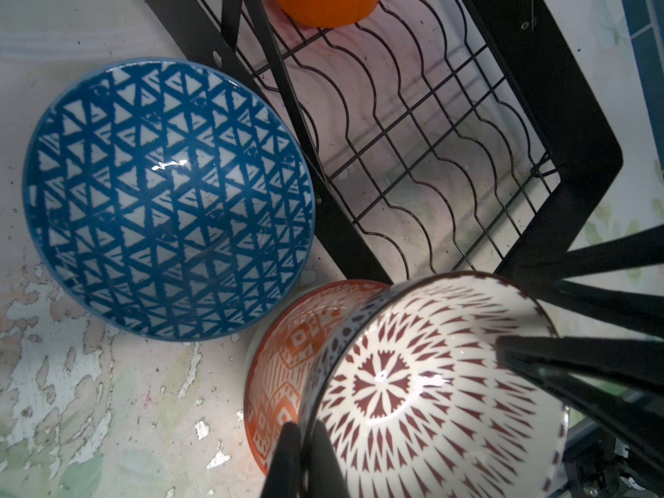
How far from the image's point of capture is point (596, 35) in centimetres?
45.0

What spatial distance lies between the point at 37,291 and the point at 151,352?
0.077 metres

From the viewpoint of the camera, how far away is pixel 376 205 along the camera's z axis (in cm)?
25.5

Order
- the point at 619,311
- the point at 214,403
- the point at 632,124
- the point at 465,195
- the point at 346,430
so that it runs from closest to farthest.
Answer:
the point at 619,311
the point at 346,430
the point at 214,403
the point at 465,195
the point at 632,124

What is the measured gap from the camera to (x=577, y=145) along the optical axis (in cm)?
30.5

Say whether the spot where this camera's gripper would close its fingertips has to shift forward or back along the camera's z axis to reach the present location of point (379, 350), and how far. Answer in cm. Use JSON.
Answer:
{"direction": "forward", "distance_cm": 4.8}

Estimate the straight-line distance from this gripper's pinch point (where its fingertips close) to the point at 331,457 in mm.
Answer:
21

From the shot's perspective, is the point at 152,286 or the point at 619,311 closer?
the point at 619,311

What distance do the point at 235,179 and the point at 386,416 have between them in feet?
0.482

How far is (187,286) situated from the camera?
0.484 feet

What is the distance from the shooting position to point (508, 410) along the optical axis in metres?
0.132

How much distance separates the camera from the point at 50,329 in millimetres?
155

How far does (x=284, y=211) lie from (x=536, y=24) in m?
0.283

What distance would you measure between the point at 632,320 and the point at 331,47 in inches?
10.15

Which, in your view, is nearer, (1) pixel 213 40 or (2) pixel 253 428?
(2) pixel 253 428

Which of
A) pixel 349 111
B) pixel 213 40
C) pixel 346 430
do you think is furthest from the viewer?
pixel 349 111

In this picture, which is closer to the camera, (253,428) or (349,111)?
(253,428)

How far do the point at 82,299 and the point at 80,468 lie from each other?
13.9 centimetres

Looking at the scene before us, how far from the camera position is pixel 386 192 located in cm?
25.8

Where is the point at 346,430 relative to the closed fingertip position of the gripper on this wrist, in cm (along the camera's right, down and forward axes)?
(1.8, 2.5, 4.3)

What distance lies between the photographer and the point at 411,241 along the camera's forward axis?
265mm

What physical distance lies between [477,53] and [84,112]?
0.362m

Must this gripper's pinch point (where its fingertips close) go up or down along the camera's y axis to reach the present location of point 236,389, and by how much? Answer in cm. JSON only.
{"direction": "down", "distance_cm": 4.0}

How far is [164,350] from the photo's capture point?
7.08 inches

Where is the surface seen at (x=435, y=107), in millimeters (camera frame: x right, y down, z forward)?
(98, -127, 296)

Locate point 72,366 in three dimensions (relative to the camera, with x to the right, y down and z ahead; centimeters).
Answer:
(-16.7, 7.0, 15.7)

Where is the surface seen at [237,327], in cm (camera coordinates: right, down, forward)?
(-4.3, 3.3, 11.9)
